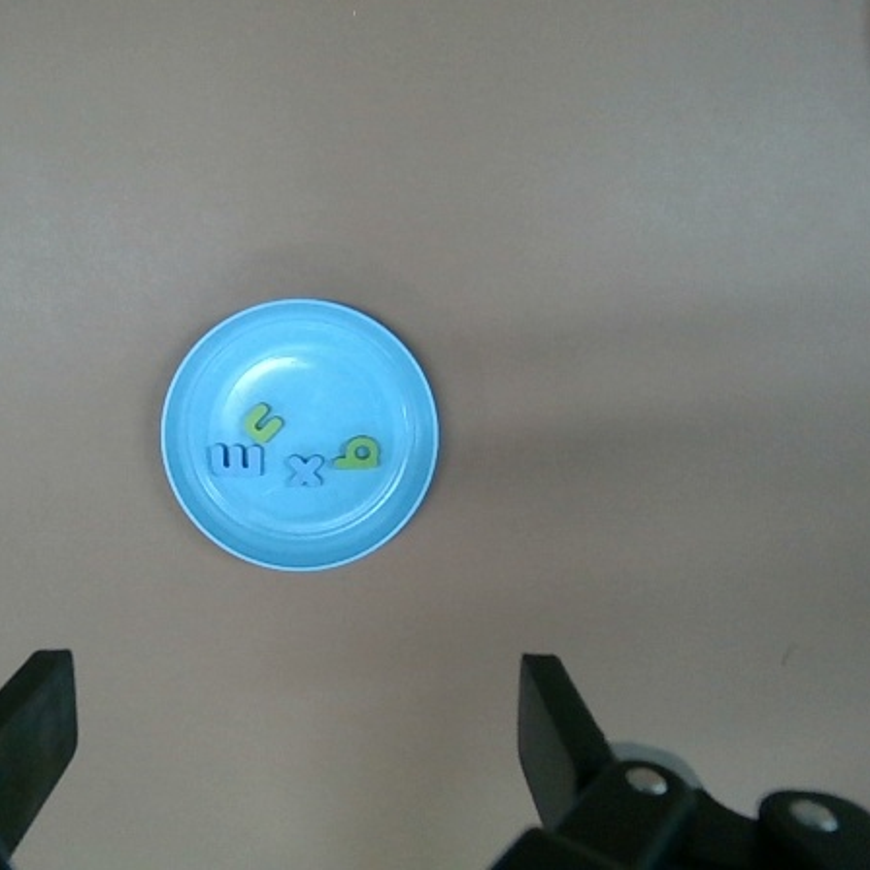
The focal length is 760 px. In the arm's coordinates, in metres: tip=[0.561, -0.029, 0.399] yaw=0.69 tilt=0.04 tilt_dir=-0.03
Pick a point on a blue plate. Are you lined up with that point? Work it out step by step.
Blue plate: at (301, 412)
Where the gripper would land: (313, 433)
Gap right in the image ≈ -0.008 m
Gap up in the image ≈ 0.016 m
Image right, in the arm's axes = (cos(yaw), sin(yaw)) = (cos(0.69), sin(0.69)) = (0.771, 0.637)
Image up, in the arm's axes = (-sin(yaw), cos(yaw)) = (-0.637, 0.771)
Move = gap right × image right + gap up × image up = -0.008 × (0.771, 0.637) + 0.016 × (-0.637, 0.771) = (-0.016, 0.007) m
New position = tip + move = (0.561, -0.029) + (-0.016, 0.007) = (0.545, -0.022) m
Length of the move = √((-0.016)² + 0.007²) = 0.017 m
Lined up (within 0.02 m)? 0.017 < 0.02, so yes
